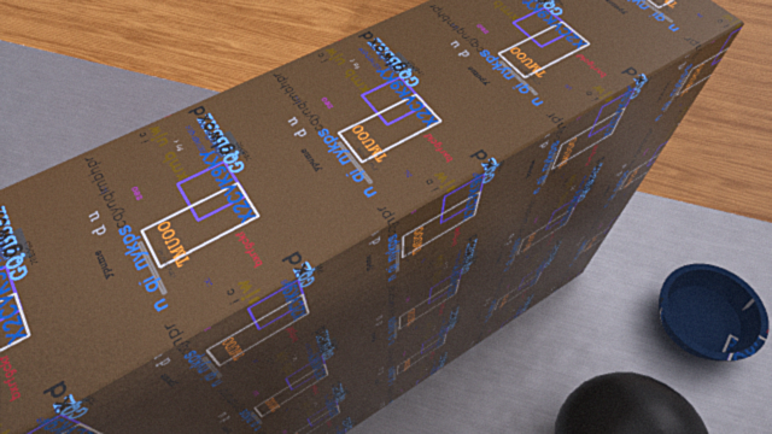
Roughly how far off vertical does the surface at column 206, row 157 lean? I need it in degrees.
90°

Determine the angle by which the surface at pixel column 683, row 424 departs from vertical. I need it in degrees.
68°

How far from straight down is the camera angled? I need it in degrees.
32°

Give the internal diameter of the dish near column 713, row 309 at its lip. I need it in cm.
5.2 centimeters

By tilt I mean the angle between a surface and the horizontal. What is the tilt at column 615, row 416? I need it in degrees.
30°

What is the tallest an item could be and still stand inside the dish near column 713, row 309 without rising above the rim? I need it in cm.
1.4 centimeters

